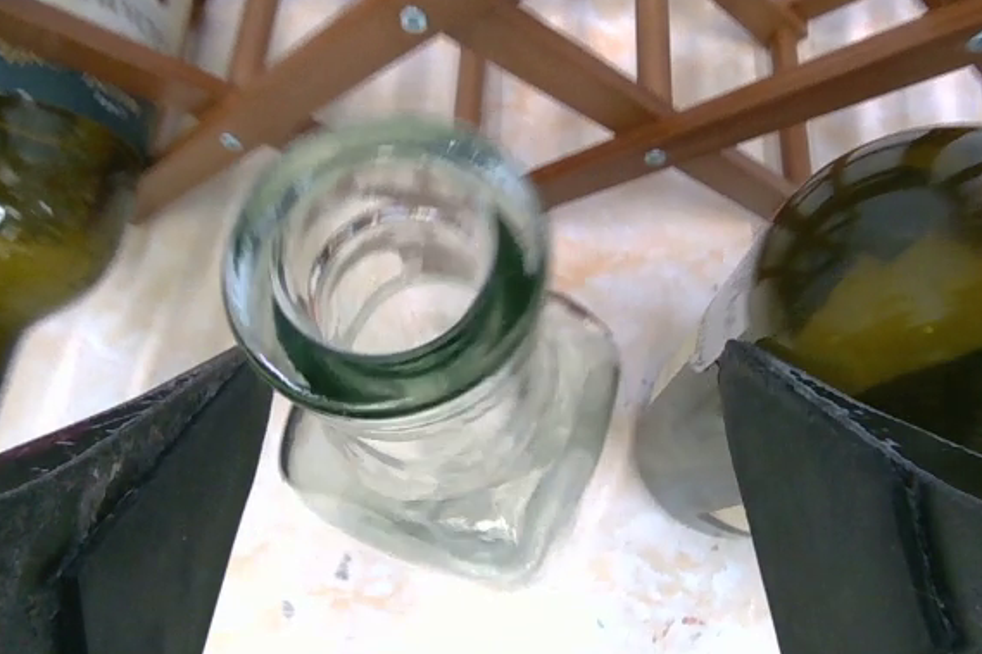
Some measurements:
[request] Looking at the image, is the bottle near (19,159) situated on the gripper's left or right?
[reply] left
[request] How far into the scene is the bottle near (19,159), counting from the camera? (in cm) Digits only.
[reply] 24.9
